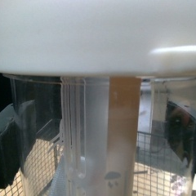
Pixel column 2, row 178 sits seven centimetres from the camera.
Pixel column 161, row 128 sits seven centimetres from the camera.
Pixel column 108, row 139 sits six centimetres from the camera.
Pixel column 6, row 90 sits one hundred thirty-three centimetres from the camera.
